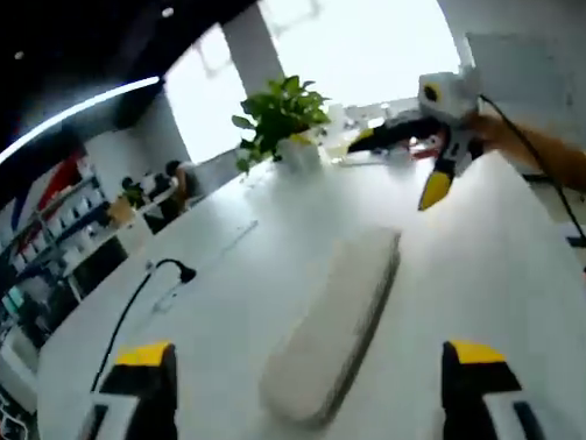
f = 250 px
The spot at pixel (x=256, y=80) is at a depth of 2.7 m.
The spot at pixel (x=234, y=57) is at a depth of 2.6 m.
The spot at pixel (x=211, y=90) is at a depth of 3.1 m.
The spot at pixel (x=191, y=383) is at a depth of 0.2 m.
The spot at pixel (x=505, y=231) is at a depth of 0.2 m.
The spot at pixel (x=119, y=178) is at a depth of 4.0 m.
